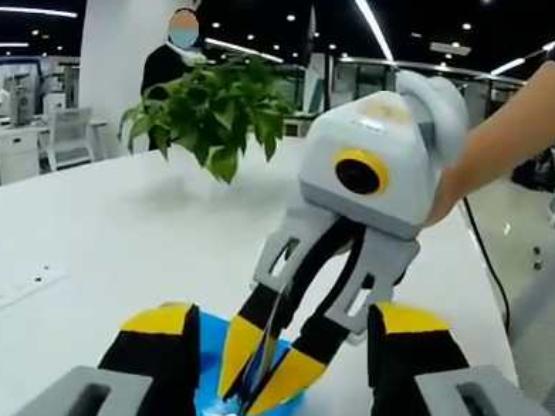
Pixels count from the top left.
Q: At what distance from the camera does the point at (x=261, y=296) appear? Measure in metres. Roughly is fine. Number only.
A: 0.16
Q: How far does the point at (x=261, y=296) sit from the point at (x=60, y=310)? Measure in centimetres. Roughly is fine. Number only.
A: 29
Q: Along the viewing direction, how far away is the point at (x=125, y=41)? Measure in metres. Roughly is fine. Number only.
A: 2.44
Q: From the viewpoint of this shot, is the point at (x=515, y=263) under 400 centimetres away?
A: yes
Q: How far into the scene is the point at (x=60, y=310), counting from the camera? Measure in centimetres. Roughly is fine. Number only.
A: 28
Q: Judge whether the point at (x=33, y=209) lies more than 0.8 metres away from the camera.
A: no
